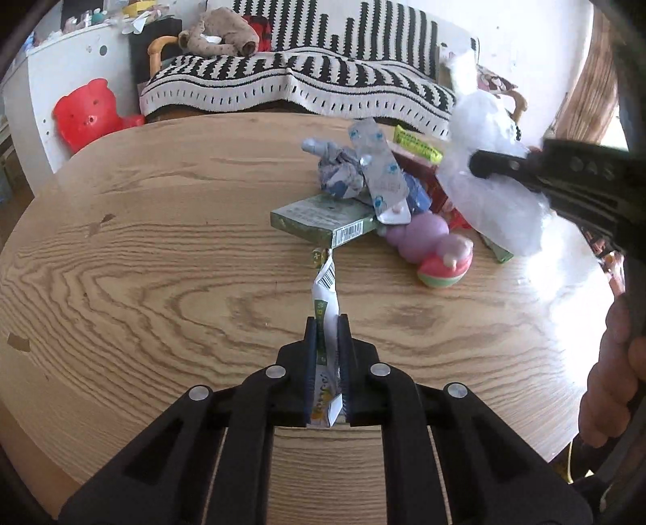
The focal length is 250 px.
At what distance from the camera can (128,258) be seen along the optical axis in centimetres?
16.8

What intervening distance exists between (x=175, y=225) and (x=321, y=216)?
13.8 cm

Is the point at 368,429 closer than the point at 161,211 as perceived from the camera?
Yes

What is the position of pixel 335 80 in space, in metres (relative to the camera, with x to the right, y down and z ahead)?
(0.039, -0.618, 0.686)

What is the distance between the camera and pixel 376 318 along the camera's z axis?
0.171 meters

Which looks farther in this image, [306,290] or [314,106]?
[314,106]

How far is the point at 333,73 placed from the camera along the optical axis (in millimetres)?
681

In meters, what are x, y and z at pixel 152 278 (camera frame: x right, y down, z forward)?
(-0.136, 0.013, 0.163)

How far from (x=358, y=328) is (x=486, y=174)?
133 mm

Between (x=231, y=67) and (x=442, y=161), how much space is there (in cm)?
89.4

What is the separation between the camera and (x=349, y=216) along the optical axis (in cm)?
17.4

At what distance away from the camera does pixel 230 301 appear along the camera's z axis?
16.3 centimetres

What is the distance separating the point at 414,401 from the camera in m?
0.060

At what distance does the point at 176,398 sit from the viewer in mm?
116

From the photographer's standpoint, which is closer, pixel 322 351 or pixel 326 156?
pixel 322 351

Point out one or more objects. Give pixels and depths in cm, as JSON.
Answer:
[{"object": "green flat box", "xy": [323, 220], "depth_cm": 16.6}, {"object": "wooden table", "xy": [161, 283], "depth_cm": 16.2}, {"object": "blister pack", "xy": [381, 177], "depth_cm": 18.1}]

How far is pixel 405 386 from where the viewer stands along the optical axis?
6.7cm

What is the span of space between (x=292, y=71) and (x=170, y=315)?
85.1 centimetres
